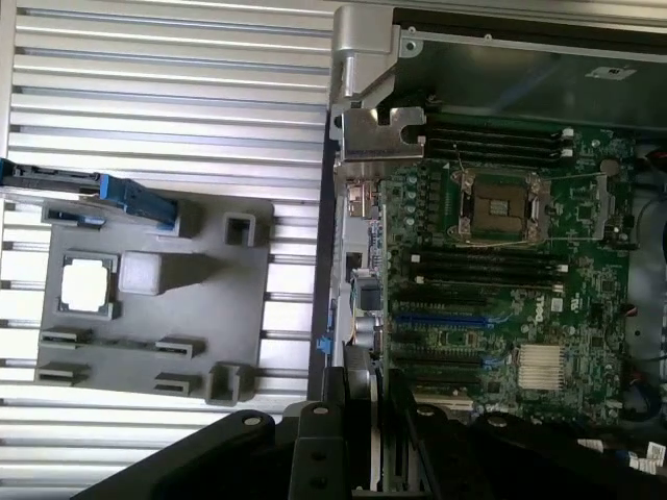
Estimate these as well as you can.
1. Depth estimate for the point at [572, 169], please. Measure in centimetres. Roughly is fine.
Around 42 centimeters.
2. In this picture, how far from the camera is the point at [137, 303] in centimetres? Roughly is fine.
It's 41 centimeters away.
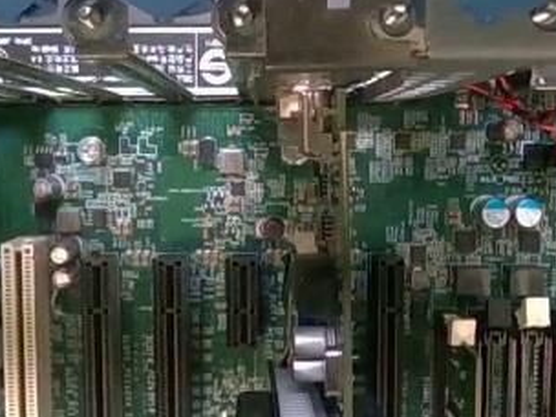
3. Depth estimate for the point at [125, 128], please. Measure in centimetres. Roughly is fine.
Around 20 centimeters.
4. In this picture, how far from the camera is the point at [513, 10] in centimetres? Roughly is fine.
It's 9 centimeters away.
